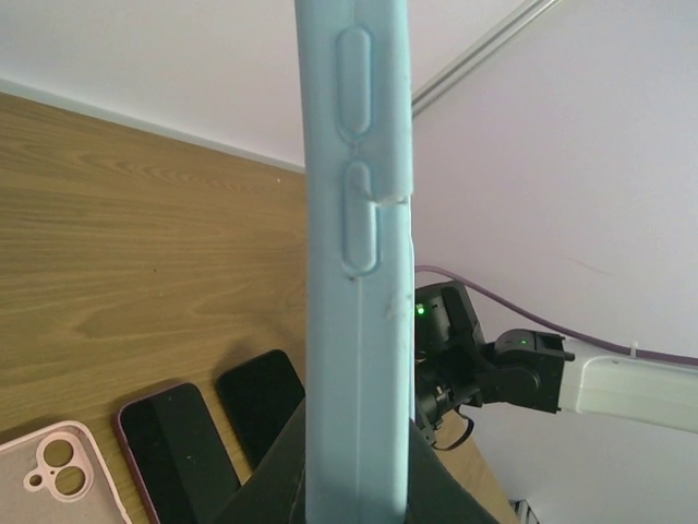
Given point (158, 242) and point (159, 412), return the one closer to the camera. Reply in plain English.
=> That would be point (159, 412).
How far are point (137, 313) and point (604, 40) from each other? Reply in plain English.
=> They're about 78.2 cm apart.
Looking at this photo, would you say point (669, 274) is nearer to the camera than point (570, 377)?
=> No.
